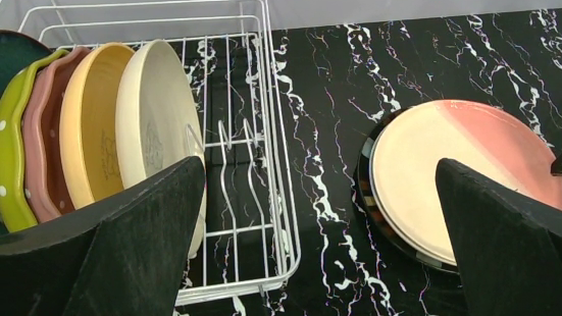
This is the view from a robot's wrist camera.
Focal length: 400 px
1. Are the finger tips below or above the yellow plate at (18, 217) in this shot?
above
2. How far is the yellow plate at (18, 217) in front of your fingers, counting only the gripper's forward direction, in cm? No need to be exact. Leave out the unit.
4
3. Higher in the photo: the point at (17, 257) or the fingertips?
the fingertips
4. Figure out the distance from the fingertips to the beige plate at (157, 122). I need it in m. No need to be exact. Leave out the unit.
0.27
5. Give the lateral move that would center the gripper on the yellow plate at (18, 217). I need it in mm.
208 to the left
